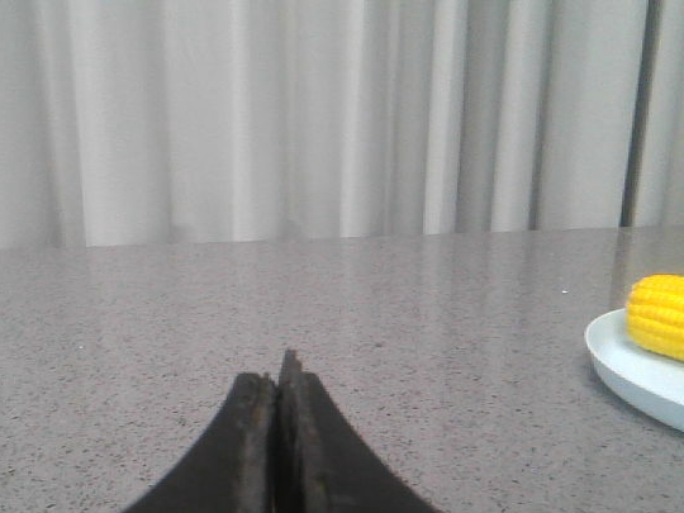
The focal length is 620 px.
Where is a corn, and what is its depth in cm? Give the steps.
Pixel: (656, 297)
Opposite edges: (655, 275), (655, 351)
Span in pixels = 351 - 275 = 76 px
Real span ≈ 4.9 cm
Depth = focal length × real span / span in pixels = 620 × 4.9 / 76 = 40.0 cm
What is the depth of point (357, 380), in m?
0.384
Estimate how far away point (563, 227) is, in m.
0.791
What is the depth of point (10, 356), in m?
0.436
